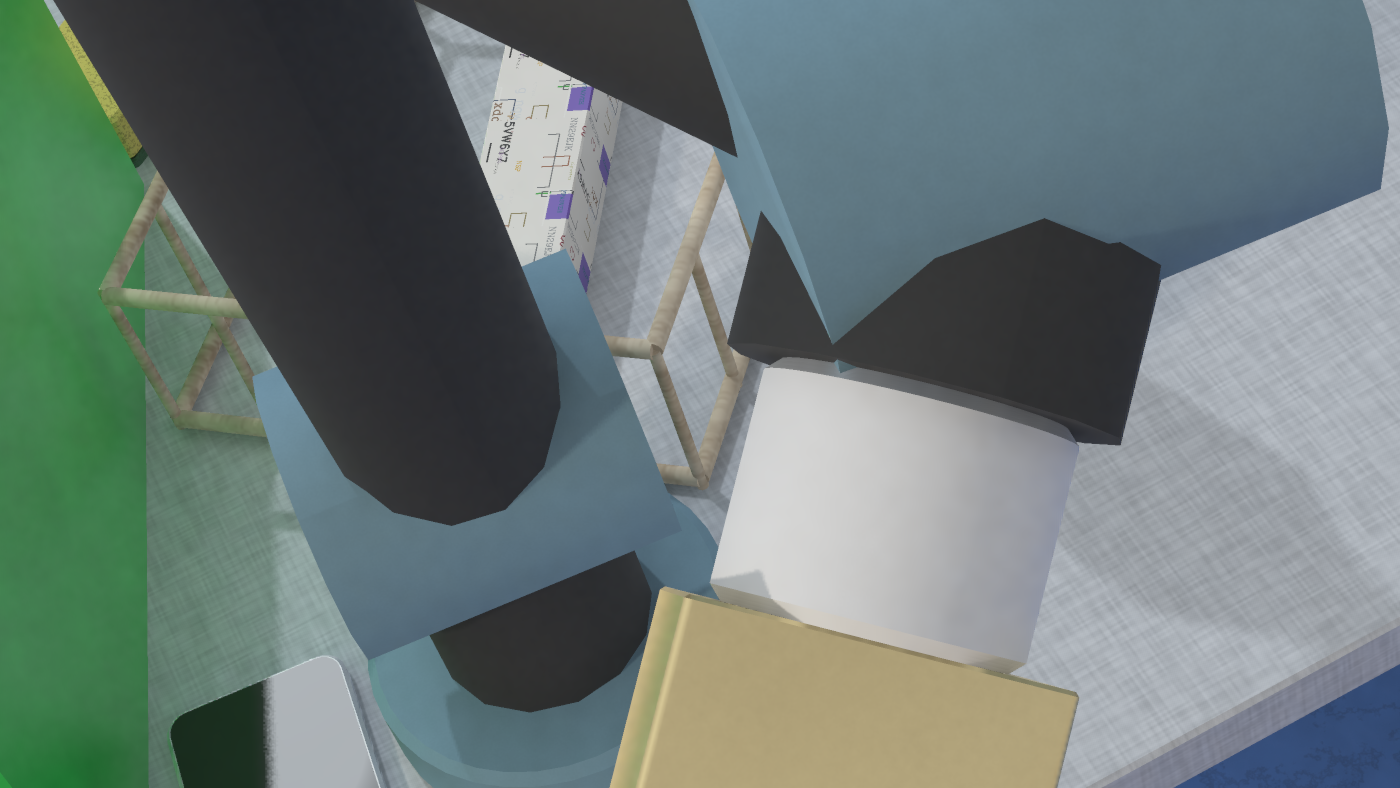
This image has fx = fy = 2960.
Q: Tell me the distance from the camera to the point at column 586, row 128.
A. 126.2 cm
B. 68.3 cm
A: A
Q: Verify: the point at column 746, row 162 has smaller depth from the camera than the point at column 521, row 670.
A. No
B. Yes
A: B
Q: Which one is closer to the lens, the point at column 764, row 719 or the point at column 62, row 343, in this image?
A. the point at column 62, row 343
B. the point at column 764, row 719
A: B
Q: distance from camera to the point at column 714, row 422?
A. 118.9 cm
B. 250.2 cm
C. 56.5 cm
A: A
Q: What's the camera's distance to the point at column 632, row 580?
A. 108.5 cm
B. 52.6 cm
A: A
Q: What is the direct line distance between the point at column 586, row 128 and the point at column 746, row 162?
A. 17.4 cm
B. 133.0 cm
C. 67.5 cm
D. 34.2 cm
A: C
Q: What distance is there between the point at column 521, row 670 and the point at column 714, row 422?
A. 52.5 cm
B. 24.2 cm
C. 16.4 cm
D. 35.6 cm
A: C
Q: Give an estimate of the distance between the point at column 62, row 343 and the point at column 632, row 580.
A. 3.5 cm
B. 6.8 cm
C. 13.3 cm
D. 26.0 cm
A: D
